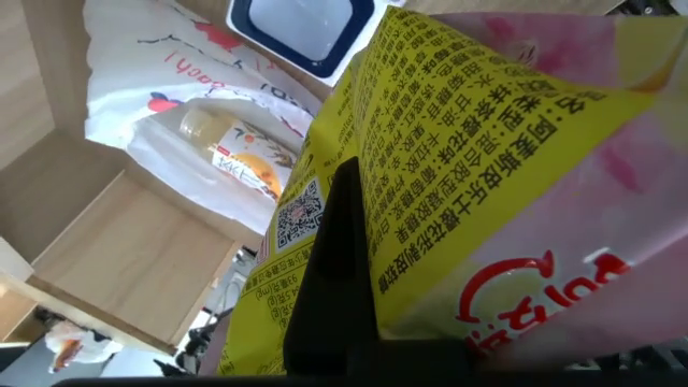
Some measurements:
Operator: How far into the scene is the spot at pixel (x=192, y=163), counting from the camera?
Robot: 45.7 cm
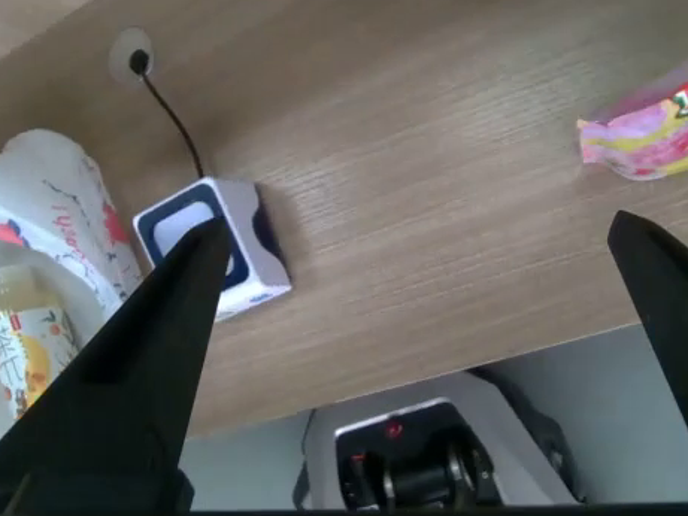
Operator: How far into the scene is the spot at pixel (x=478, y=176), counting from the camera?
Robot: 40.0 cm
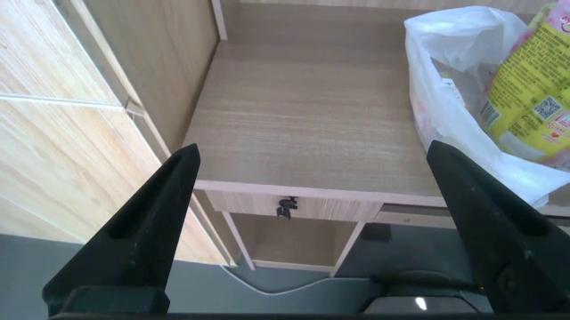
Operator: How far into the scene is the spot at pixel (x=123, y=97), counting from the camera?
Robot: 34.1 cm
